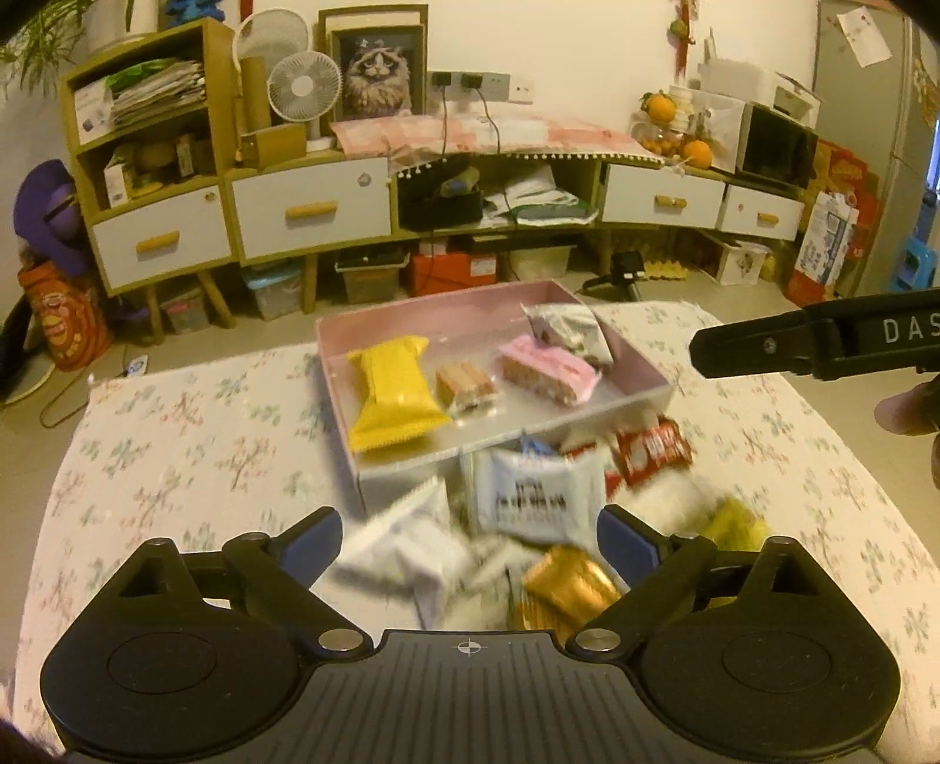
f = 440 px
To widen the gap between the yellow packet at pixel 399,409 and the pink-wrapped snack by moving only the yellow packet at pixel 399,409, should it be shoved right or left in the image? Answer: Left
Of the statements the pink-wrapped snack is nearer or the white printed packet at pixel 540,499 is nearer, regarding closeness to the lens, which one is an error? Answer: The pink-wrapped snack is nearer
In a horizontally mirrored copy of this shot, the pink-wrapped snack sits on which side of the yellow packet at pixel 399,409, left or right? Answer: Left
